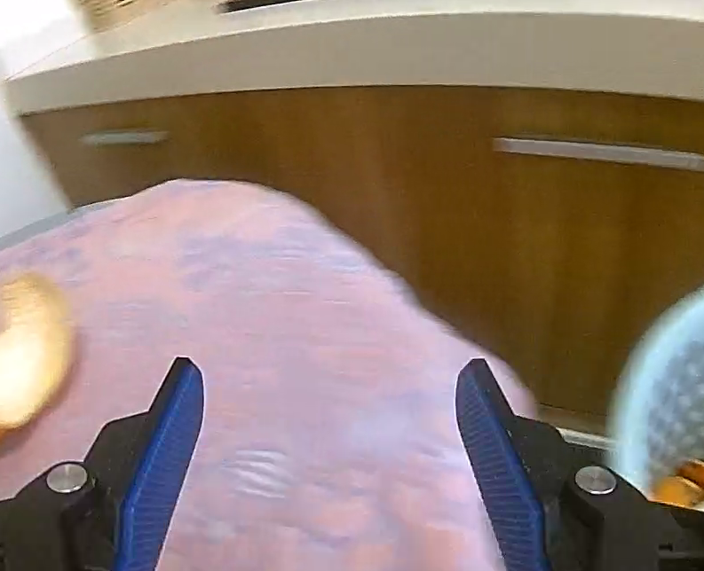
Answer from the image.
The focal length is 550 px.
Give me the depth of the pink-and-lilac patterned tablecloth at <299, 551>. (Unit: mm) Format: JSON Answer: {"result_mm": 188}
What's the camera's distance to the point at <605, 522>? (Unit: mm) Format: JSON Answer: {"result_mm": 66}
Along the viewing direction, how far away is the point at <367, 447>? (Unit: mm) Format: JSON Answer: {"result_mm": 218}
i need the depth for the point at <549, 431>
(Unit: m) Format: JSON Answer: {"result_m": 0.092}
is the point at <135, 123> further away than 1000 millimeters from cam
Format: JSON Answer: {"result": false}
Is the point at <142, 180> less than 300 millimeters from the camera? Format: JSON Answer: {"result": false}
